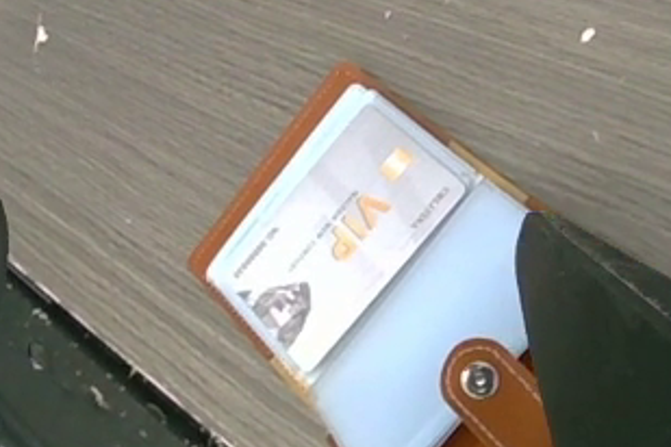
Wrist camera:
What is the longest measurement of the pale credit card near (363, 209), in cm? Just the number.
8.7
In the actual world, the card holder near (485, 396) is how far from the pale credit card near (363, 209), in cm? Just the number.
10.0
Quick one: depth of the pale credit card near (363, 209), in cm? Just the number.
33.4
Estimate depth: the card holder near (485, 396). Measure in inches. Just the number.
9.7
